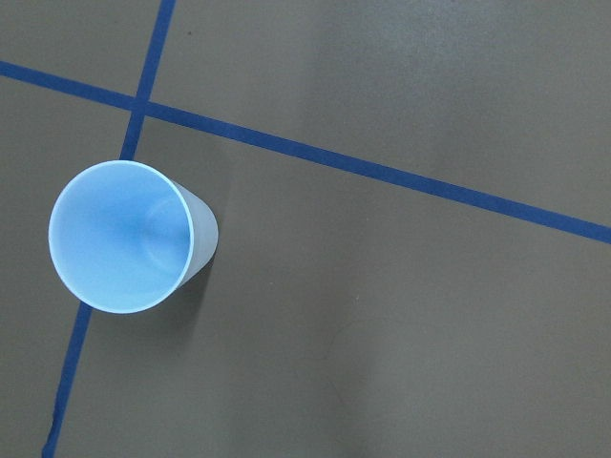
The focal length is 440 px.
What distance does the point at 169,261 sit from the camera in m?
0.304

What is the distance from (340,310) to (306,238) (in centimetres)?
5.4

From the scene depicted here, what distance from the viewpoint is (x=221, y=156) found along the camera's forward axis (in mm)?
303

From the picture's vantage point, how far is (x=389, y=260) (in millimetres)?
296

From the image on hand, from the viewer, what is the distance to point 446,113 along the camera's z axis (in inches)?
11.43

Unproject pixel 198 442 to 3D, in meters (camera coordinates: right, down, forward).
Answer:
(-0.076, 0.152, 0.311)

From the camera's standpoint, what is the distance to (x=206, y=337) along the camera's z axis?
308 millimetres

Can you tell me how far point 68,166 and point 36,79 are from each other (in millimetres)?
66

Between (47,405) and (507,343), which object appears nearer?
(507,343)

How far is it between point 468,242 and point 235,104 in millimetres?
182

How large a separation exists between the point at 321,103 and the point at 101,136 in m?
0.156

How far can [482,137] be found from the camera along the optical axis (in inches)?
11.39

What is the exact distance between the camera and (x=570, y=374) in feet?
0.952

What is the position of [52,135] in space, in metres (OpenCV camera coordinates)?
(-0.180, -0.065, 0.312)

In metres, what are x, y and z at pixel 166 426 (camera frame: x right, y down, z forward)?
(-0.099, 0.141, 0.312)

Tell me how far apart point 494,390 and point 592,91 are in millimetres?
206

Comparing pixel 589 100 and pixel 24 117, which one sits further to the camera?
pixel 24 117

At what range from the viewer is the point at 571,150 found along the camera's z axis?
0.285 meters

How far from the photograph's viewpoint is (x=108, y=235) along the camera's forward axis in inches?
10.68

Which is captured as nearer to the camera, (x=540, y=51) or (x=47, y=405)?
(x=540, y=51)

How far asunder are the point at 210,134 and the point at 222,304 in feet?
0.389
